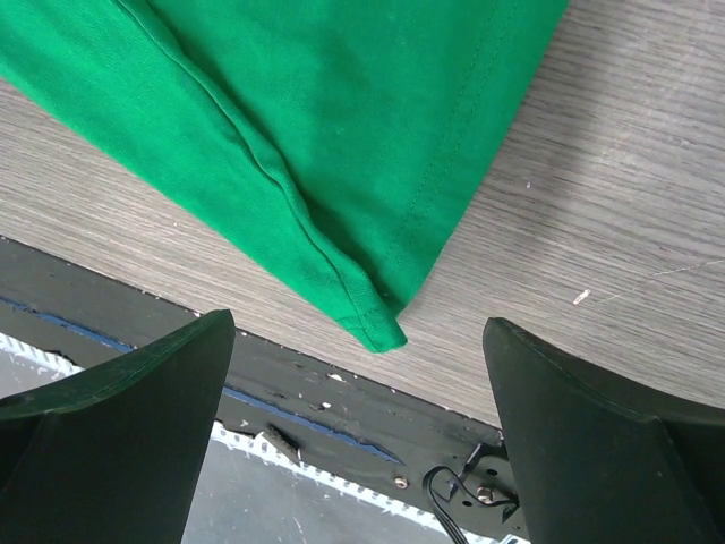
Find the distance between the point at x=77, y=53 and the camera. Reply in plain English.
18.0 cm from the camera.
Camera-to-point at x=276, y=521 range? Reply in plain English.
The point at x=276, y=521 sits about 38.6 cm away.
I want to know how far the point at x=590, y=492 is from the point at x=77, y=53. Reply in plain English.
approx 22.8 cm
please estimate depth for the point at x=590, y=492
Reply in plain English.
It's about 7.9 cm away.
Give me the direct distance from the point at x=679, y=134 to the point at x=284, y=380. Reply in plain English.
Close to 22.8 cm.
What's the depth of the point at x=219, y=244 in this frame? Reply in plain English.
It's about 22.4 cm away.
